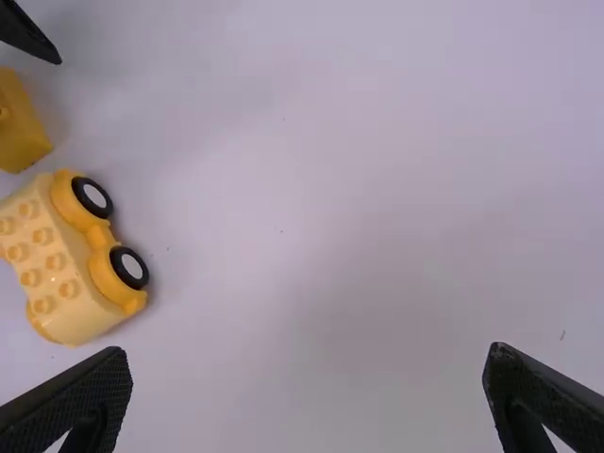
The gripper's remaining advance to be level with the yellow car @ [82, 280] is 87 mm.
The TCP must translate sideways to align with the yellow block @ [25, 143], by 172 mm left.
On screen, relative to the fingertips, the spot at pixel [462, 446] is lower.
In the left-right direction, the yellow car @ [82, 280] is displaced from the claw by 114 mm left.
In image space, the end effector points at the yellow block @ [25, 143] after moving up.
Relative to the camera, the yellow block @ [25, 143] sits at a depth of 225 mm.
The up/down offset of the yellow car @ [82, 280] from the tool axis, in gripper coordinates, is 32 mm down.
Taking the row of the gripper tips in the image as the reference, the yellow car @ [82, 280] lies above it.
